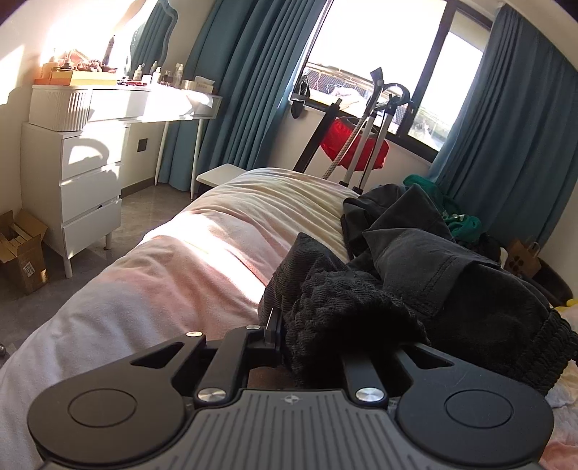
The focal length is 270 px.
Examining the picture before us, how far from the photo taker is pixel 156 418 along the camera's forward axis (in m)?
0.047

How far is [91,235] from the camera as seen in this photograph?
946 millimetres

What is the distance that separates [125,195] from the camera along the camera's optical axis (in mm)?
1607

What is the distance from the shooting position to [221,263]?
29.6cm

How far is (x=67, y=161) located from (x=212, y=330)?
915 mm

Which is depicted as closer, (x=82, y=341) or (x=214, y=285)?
(x=82, y=341)

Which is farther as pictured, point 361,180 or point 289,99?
point 289,99

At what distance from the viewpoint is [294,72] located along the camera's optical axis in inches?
58.79

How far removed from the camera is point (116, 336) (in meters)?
0.181

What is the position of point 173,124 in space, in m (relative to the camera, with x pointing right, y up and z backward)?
(-0.863, 0.933, -1.687)

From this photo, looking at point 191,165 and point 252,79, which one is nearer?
point 252,79

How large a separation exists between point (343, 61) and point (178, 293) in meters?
2.075

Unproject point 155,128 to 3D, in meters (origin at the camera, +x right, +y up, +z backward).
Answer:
(-0.962, 0.878, -1.599)

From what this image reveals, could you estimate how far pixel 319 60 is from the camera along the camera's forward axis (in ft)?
5.444

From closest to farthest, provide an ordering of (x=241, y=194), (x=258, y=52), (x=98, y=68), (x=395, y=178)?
(x=241, y=194)
(x=98, y=68)
(x=258, y=52)
(x=395, y=178)

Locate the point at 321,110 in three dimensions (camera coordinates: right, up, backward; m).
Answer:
(0.205, 0.965, -1.658)

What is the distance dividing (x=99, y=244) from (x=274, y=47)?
5.273ft

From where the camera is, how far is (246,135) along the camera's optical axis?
5.600ft

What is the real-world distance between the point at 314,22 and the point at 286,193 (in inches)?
61.37

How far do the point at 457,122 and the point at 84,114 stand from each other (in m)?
2.024

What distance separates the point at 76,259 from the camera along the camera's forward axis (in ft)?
3.296

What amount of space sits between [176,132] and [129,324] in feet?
6.358

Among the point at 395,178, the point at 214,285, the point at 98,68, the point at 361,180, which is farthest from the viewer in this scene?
the point at 395,178
